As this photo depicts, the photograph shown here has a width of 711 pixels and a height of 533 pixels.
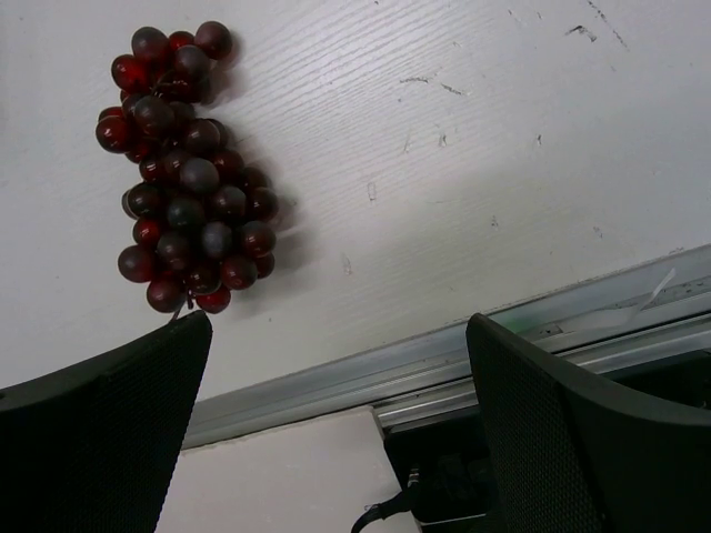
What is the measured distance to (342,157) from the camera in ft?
0.85

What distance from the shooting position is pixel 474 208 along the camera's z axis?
24.8 centimetres

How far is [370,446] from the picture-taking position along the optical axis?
0.29m

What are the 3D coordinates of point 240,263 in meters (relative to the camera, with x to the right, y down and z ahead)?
(-0.062, -0.005, 0.234)

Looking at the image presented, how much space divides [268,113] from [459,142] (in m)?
0.12

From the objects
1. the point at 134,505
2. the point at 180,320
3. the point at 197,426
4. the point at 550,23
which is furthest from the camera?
the point at 197,426

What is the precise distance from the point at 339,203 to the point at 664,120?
0.579 feet

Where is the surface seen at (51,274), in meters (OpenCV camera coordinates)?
(-0.234, 0.001, 0.331)

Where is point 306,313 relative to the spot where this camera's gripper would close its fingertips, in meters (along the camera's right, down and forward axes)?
(-0.026, 0.010, 0.138)

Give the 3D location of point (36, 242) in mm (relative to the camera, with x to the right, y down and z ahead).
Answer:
(-243, -23, 327)

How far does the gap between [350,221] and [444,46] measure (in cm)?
11.0

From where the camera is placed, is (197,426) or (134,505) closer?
(134,505)

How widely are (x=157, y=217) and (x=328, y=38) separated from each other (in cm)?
13.8

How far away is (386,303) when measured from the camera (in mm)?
273

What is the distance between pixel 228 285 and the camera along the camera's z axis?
0.24 meters

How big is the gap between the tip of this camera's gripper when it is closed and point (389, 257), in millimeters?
123

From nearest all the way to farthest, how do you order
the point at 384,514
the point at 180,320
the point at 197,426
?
the point at 180,320
the point at 384,514
the point at 197,426

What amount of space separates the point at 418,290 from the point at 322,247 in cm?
6.5

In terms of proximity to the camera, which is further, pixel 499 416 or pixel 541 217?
pixel 541 217

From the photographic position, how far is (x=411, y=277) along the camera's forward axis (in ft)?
0.87

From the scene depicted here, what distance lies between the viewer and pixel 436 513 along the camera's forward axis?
288 millimetres

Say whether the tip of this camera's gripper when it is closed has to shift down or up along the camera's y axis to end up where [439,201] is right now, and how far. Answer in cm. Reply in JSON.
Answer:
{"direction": "up", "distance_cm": 5.8}

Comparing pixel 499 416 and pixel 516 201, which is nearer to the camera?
pixel 499 416

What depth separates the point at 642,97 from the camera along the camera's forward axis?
0.22m

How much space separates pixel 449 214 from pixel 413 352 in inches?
3.51

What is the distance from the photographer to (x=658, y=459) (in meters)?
0.06

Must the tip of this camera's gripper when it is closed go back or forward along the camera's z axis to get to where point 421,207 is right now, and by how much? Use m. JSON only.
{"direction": "forward", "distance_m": 0.105}
